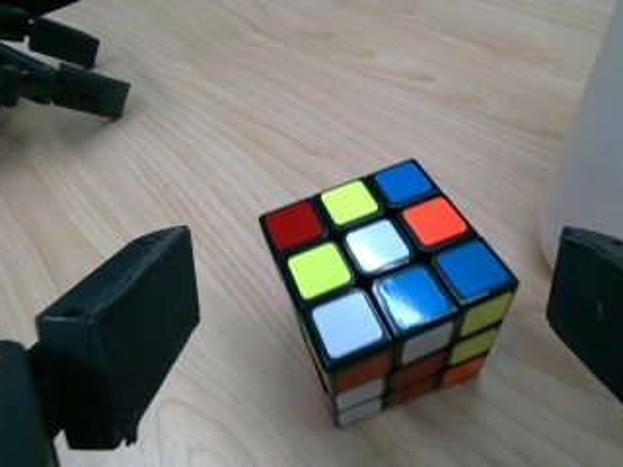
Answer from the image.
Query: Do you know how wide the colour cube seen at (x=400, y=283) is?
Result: About 55 millimeters.
